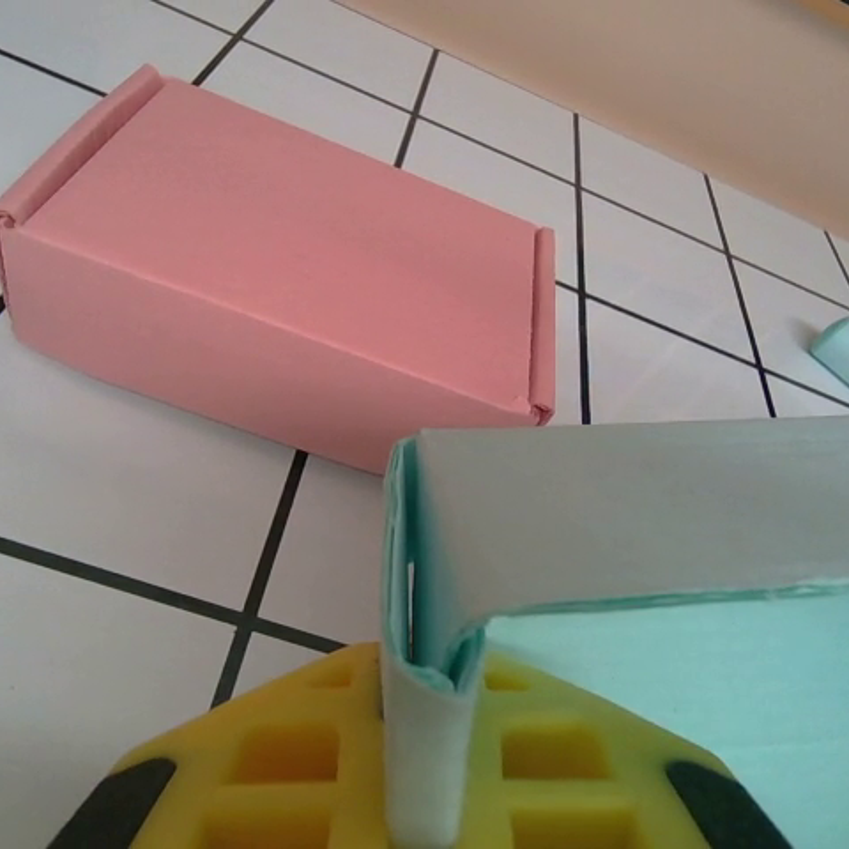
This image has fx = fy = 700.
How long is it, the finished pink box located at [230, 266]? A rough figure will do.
154 mm
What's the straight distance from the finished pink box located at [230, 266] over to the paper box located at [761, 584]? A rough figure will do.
164 mm
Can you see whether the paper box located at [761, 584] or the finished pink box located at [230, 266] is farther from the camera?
the finished pink box
